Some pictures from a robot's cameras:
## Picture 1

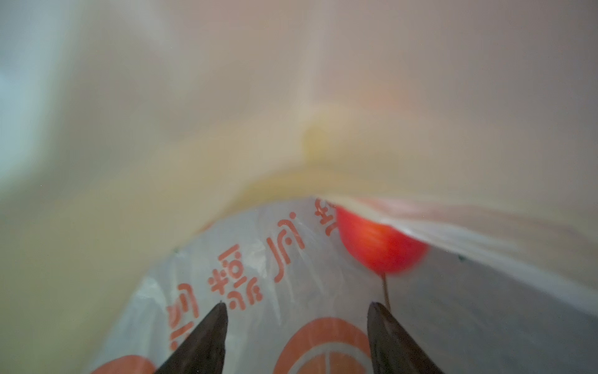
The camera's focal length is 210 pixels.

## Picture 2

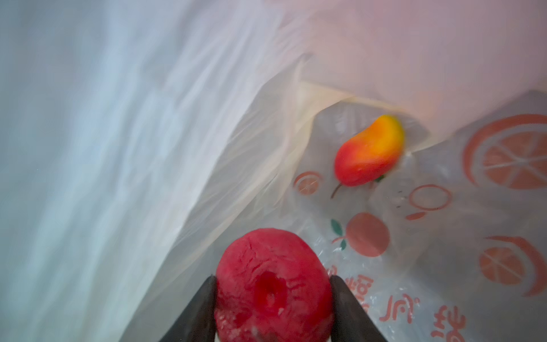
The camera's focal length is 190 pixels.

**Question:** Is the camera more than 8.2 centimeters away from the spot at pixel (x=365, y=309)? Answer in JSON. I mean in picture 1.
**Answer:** {"value": true}

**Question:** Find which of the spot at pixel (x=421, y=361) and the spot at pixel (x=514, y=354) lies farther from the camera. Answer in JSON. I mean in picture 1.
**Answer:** {"value": "spot at pixel (x=514, y=354)"}

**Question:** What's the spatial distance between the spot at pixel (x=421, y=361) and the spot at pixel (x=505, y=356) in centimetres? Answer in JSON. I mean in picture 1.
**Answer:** {"value_cm": 8}

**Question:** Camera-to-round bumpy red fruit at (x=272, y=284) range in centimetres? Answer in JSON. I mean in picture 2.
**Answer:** {"value_cm": 8}

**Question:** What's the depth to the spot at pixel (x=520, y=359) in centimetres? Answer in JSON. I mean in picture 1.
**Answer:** {"value_cm": 10}

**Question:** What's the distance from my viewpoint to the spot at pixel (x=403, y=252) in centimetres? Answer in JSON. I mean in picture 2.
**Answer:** {"value_cm": 20}

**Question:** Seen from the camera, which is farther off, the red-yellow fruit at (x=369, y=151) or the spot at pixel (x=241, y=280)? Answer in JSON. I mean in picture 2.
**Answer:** {"value": "red-yellow fruit at (x=369, y=151)"}

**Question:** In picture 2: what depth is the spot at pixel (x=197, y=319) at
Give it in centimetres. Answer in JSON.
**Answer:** {"value_cm": 7}

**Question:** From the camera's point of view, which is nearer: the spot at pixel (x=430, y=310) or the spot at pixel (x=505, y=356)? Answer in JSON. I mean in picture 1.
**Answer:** {"value": "spot at pixel (x=505, y=356)"}

